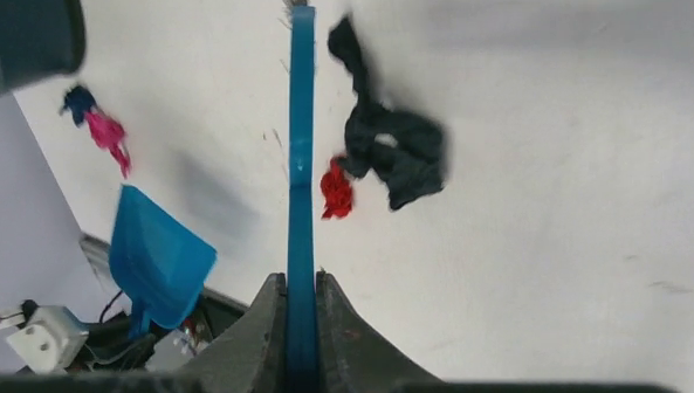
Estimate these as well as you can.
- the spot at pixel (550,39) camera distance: 26.8 cm.
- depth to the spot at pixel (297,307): 11.7 cm.
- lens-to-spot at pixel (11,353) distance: 87.3 cm.
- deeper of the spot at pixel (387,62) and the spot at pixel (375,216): The spot at pixel (375,216).
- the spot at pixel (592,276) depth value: 31.7 cm.
